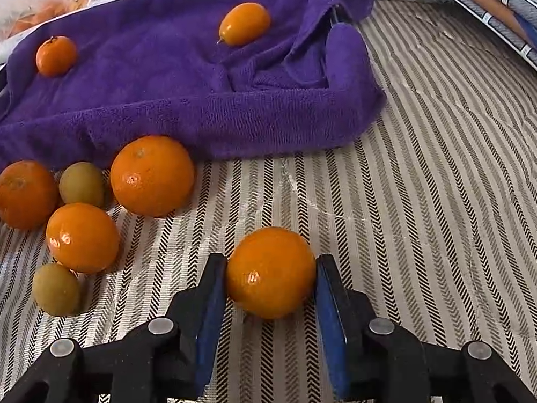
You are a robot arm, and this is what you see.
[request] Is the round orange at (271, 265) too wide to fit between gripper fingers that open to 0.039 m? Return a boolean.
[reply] false
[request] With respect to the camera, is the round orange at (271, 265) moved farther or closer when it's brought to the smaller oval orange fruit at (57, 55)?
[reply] farther
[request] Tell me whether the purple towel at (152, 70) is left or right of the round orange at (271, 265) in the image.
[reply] left
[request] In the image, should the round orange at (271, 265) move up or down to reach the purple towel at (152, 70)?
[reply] up
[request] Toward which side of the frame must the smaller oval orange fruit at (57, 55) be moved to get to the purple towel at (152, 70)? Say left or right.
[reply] right
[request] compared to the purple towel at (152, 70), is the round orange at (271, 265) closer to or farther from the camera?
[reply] closer
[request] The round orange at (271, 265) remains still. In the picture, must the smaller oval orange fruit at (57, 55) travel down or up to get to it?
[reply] down
